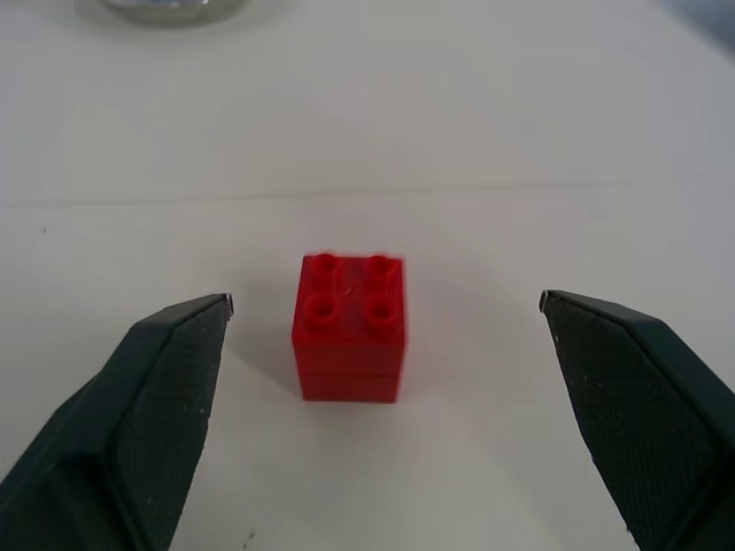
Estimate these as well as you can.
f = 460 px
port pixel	Port not visible
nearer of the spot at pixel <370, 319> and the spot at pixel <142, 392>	The spot at pixel <142, 392>
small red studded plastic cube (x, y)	<350, 327>
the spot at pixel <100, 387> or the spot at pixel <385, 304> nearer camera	The spot at pixel <100, 387>
